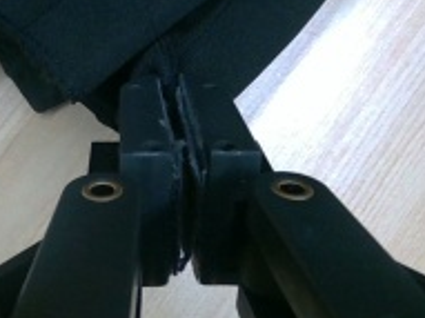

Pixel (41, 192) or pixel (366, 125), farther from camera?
In terms of distance to the camera, between pixel (41, 192) and pixel (366, 125) the larger belongs to pixel (366, 125).

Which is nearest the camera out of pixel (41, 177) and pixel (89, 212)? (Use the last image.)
Comparing pixel (41, 177) with pixel (89, 212), the nearer to the camera is pixel (89, 212).

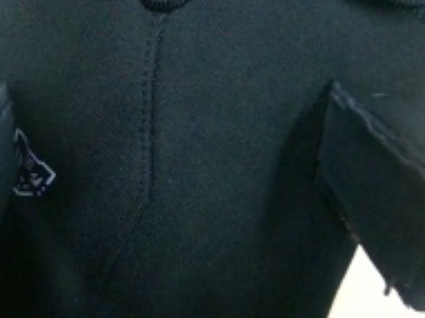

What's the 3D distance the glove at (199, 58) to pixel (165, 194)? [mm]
distance from the glove at (199, 58) to pixel (165, 194) is roughly 27 millimeters

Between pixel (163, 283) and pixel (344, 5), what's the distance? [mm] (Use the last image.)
From pixel (163, 283) to pixel (344, 5) it is 65 millimeters.

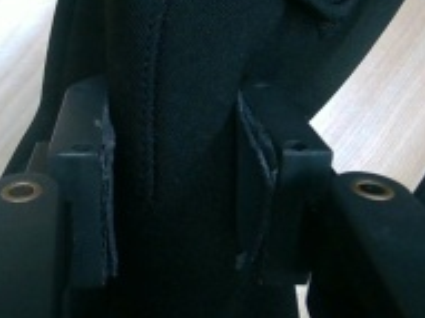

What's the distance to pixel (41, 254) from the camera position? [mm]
The camera is separated from pixel (41, 254) by 59 millimeters.

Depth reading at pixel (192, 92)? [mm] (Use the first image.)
Judging by eye, pixel (192, 92) is 101 millimeters from the camera.

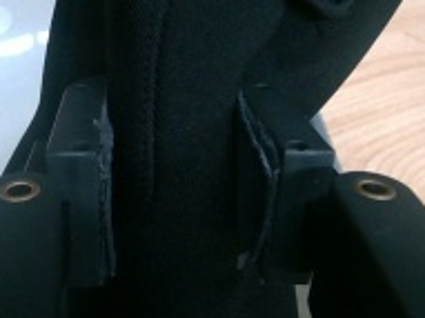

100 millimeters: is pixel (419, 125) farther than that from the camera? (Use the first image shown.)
yes

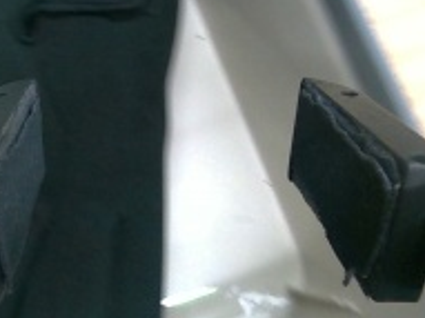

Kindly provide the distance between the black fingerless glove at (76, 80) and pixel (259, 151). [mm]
The Euclidean distance from the black fingerless glove at (76, 80) to pixel (259, 151) measures 92 millimeters.

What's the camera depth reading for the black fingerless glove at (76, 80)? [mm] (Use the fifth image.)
From the lens, the black fingerless glove at (76, 80) is about 198 millimeters away.

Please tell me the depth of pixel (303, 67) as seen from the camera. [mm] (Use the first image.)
The picture puts pixel (303, 67) at a depth of 155 millimeters.

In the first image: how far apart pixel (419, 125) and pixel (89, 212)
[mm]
The distance of pixel (419, 125) from pixel (89, 212) is about 133 millimeters.

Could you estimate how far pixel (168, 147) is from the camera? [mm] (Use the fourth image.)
The picture puts pixel (168, 147) at a depth of 86 millimeters.

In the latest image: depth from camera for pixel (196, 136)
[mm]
The distance between the camera and pixel (196, 136) comes out to 226 millimeters.

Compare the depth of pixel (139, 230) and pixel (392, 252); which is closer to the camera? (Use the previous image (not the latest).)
Of pixel (139, 230) and pixel (392, 252), the camera is closer to pixel (392, 252).

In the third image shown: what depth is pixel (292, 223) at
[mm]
Along the camera's viewing axis, pixel (292, 223) is 83 millimeters out.

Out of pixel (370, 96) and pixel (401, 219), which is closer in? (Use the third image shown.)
Comparing pixel (370, 96) and pixel (401, 219), the smaller distance from the camera belongs to pixel (401, 219).

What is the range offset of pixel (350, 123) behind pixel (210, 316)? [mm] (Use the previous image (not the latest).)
Relative to the camera, pixel (350, 123) is deeper than pixel (210, 316) by 200 millimeters.

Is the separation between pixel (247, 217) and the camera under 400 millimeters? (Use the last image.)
yes

